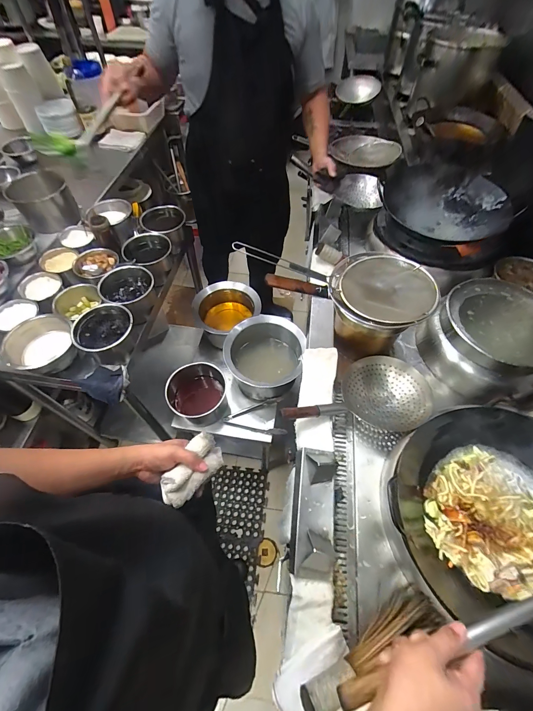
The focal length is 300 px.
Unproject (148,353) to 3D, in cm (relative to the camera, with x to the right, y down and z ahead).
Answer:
(-60.9, -1.1, 154.2)

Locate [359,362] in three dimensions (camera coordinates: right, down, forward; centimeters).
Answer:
(27.0, 2.0, 86.6)

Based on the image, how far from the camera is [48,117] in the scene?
1067 millimetres

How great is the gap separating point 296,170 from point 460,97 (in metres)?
0.86

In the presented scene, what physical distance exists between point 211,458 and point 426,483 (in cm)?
48.2

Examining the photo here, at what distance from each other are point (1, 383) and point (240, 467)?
3.196 feet

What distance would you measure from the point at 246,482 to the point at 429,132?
1680 millimetres

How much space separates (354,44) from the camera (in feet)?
6.08

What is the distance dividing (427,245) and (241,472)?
1.21m

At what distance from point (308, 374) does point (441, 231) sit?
70.8 cm

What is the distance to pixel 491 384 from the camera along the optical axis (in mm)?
798

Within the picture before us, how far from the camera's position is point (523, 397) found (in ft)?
2.54

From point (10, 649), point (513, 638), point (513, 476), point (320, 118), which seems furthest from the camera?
point (320, 118)

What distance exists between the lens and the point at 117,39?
114.6cm

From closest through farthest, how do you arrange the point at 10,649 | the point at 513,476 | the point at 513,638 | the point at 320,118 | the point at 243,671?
the point at 10,649, the point at 513,638, the point at 243,671, the point at 513,476, the point at 320,118

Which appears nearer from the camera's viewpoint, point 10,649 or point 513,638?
point 10,649

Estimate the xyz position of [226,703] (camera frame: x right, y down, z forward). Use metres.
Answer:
(-0.139, 1.218, 1.047)

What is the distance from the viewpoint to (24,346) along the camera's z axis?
0.76m

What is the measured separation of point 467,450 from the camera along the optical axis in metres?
0.69

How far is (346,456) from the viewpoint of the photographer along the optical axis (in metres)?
0.79

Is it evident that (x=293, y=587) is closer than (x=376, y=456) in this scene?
Yes

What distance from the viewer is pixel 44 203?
0.91 meters

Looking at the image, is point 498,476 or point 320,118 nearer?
point 498,476
